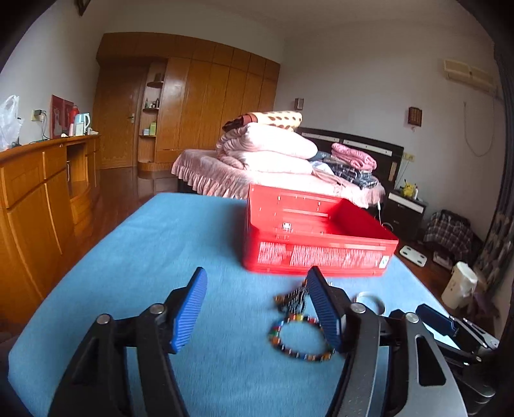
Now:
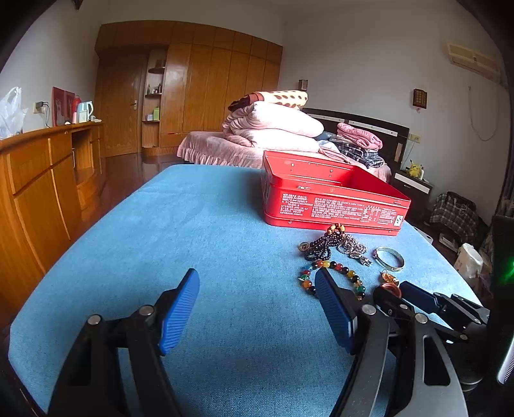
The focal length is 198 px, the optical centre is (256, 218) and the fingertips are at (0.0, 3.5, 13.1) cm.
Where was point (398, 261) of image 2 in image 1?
[378, 308]
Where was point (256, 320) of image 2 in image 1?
[223, 374]
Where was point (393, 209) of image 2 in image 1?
[378, 251]
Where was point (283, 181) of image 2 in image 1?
[261, 231]
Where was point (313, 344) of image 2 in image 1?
[275, 398]
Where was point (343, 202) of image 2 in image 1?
[324, 248]
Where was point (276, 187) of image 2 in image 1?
[254, 237]
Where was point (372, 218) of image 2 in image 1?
[355, 262]
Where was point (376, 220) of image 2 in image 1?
[359, 264]
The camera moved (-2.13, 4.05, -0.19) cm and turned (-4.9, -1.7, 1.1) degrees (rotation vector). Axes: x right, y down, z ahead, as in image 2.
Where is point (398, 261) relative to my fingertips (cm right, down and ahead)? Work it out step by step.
Match in image 1: (378, 308)
Lens distortion: too large to triangulate
Estimated depth ~ 21.7 cm
Right of the camera ~ 19.5 cm
Down from the camera ~ 6.0 cm
From the fingertips = (right, down, depth) - fingertips = (19.5, 6.0, 21.7) - (0.0, 3.5, 13.1) = (19.5, 2.5, 8.6) cm
Is that point where the fingertips would close? no
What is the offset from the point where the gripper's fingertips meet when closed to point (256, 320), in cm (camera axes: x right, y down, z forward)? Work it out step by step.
Match in image 1: (223, 374)
Lens distortion: too large to triangulate
Estimated depth ~ 13.6 cm
Right of the camera ~ 0.0 cm
Down from the camera ~ 7.7 cm
From the fingertips = (right, down, depth) - fingertips = (0.0, 7.7, 13.6) - (0.0, 3.5, 13.1) = (0.0, 4.2, 0.5) cm
Is that point where the fingertips would close? no
